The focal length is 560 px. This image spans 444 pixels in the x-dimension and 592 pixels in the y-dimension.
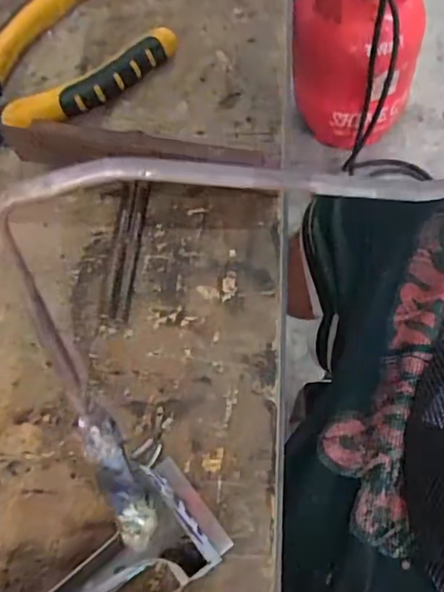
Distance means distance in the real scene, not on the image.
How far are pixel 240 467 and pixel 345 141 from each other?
1030 mm

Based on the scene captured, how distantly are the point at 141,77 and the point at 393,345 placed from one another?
0.262 meters

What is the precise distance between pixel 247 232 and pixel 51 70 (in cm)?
15.0

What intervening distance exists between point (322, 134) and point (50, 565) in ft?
3.439

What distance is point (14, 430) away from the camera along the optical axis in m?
0.261

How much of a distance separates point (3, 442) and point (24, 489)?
23mm

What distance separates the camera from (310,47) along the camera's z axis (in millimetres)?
981

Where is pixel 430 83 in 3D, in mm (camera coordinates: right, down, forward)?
(465, -472, 1219)

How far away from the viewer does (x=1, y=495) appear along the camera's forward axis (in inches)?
9.89

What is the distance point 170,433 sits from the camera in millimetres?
249

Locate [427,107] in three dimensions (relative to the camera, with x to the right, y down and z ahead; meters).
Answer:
(0.450, -0.410, 1.190)

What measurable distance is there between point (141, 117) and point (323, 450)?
0.875 ft

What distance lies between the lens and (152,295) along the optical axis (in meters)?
0.277

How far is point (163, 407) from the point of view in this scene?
0.832ft

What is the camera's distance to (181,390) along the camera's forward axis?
0.255 metres

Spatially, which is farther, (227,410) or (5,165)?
(5,165)

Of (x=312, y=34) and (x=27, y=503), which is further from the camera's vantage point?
(x=312, y=34)

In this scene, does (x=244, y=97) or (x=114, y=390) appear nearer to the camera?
(x=114, y=390)

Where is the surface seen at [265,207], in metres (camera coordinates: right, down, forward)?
(0.023, -0.044, 0.281)

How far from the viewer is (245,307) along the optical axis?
266 millimetres

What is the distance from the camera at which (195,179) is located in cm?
16.6

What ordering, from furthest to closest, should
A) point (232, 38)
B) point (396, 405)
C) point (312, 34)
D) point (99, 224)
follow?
point (312, 34) > point (396, 405) > point (232, 38) > point (99, 224)

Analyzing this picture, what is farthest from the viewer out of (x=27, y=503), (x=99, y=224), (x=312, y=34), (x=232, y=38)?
(x=312, y=34)
